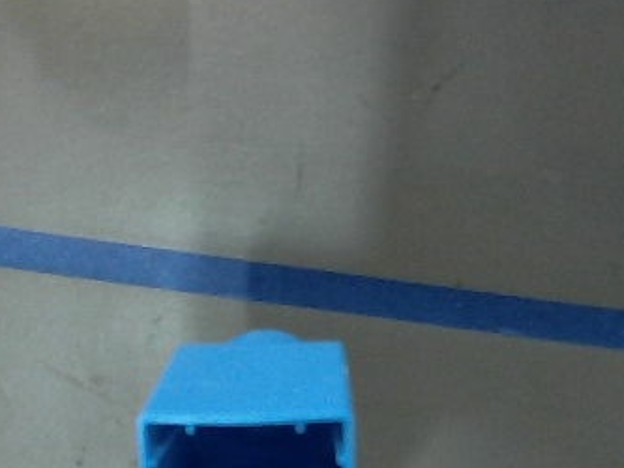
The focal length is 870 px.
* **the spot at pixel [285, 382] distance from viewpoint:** 152 mm
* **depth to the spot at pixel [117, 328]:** 219 mm
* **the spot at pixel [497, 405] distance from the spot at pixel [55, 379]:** 114 mm
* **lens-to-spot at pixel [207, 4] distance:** 209 mm
